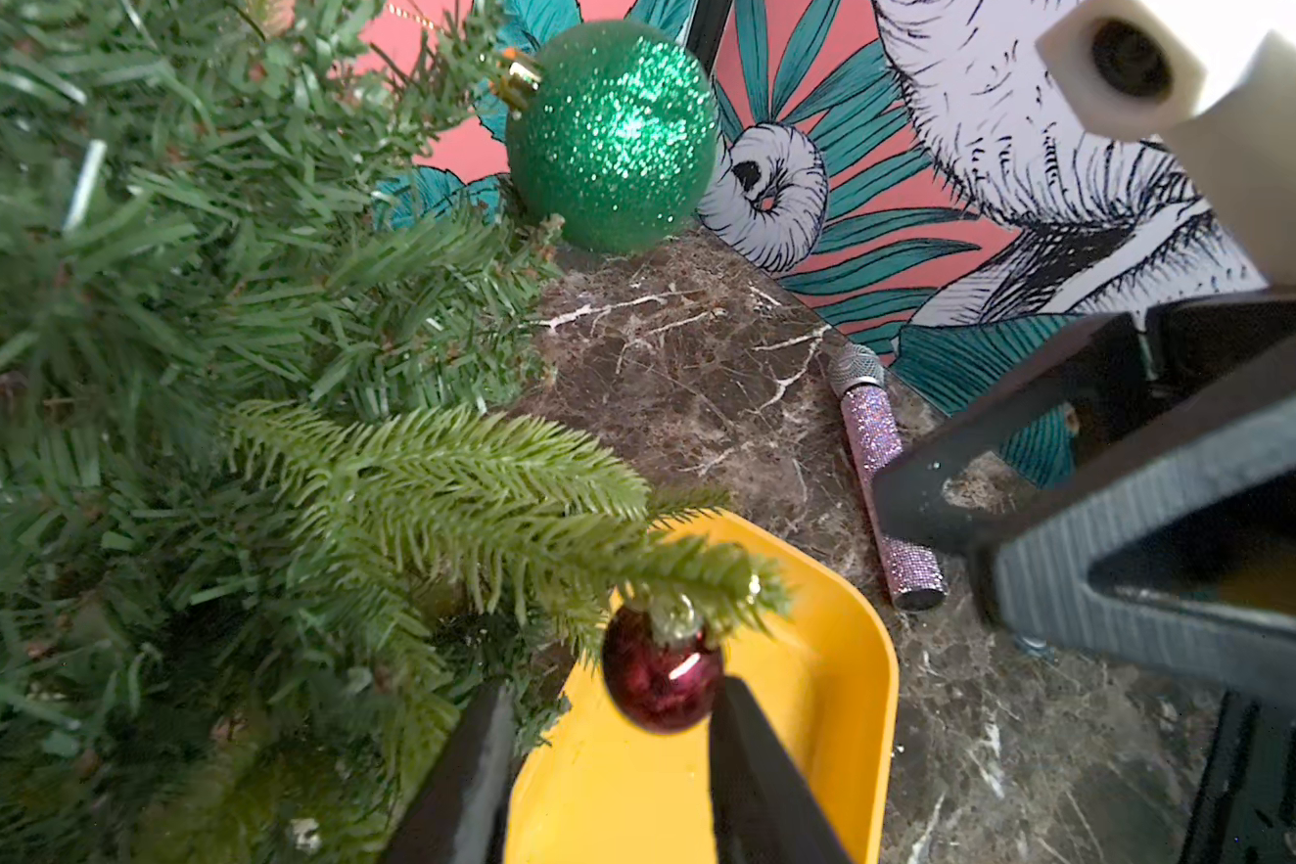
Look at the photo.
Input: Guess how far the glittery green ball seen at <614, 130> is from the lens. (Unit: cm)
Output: Maybe 16 cm.
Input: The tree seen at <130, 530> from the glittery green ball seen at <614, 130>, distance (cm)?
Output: 15 cm
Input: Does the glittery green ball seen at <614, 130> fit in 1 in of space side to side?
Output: no
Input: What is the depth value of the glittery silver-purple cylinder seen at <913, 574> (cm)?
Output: It's roughly 48 cm from the lens.
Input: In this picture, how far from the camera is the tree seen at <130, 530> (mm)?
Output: Approximately 156 mm.
